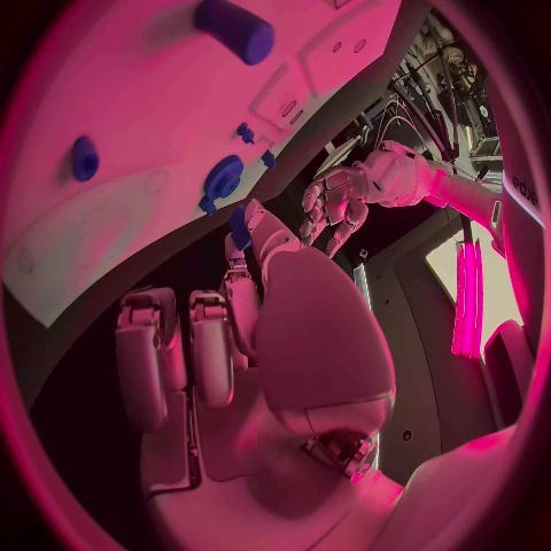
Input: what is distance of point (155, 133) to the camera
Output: 69 mm
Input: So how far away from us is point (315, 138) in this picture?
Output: 361 mm
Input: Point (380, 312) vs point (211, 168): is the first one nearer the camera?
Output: No
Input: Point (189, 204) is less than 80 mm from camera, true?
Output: No
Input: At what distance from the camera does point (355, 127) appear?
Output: 1080 mm
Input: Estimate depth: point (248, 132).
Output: 138 mm
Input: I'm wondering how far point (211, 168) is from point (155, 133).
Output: 94 mm
